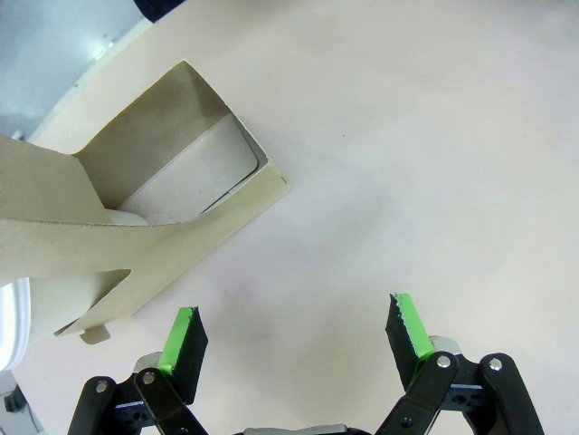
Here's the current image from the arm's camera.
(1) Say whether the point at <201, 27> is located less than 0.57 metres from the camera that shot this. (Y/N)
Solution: Y
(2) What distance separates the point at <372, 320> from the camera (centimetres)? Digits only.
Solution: 23.1
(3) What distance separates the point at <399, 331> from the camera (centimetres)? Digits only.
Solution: 11.9
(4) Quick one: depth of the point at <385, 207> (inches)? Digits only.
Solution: 9.3
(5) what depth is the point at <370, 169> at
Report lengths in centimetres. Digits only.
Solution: 23.9
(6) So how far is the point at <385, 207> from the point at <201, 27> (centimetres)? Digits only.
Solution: 23.7
